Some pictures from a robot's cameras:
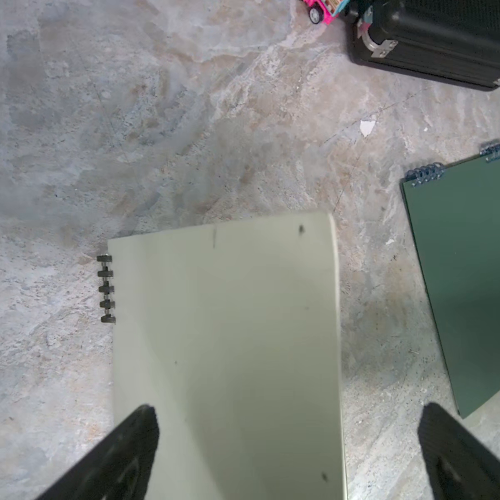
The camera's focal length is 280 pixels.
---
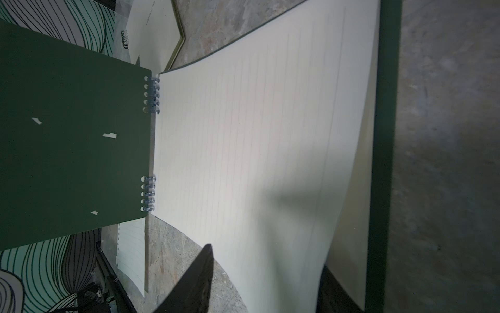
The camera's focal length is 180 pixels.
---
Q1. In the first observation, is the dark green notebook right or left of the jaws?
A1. right

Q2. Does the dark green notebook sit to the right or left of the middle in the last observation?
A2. left

